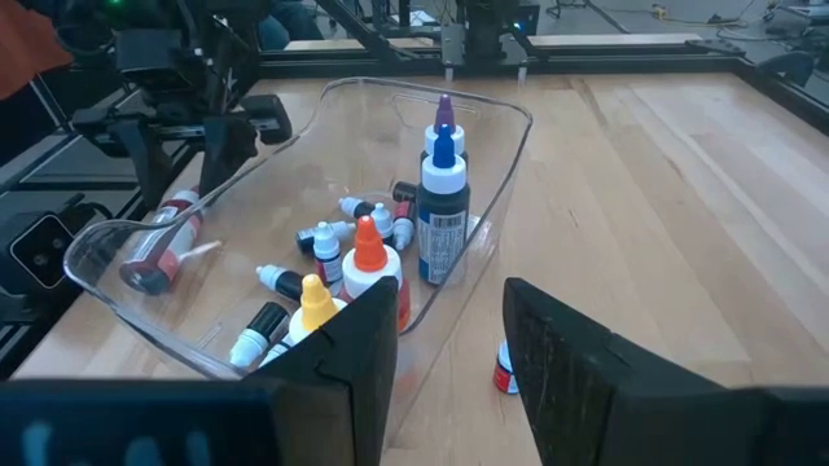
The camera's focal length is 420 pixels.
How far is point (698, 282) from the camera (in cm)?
30.3
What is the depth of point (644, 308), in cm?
28.7
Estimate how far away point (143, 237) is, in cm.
30.4
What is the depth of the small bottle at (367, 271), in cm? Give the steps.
Real span ≈ 2.7 cm
Opposite edges: (344, 269), (402, 275)
Span in the image = √((402 - 344)² + (275 - 269)²) = 58 px
Distance from the camera = focal length × real span / span in the image = 420 × 2.7 / 58 = 19.6 cm
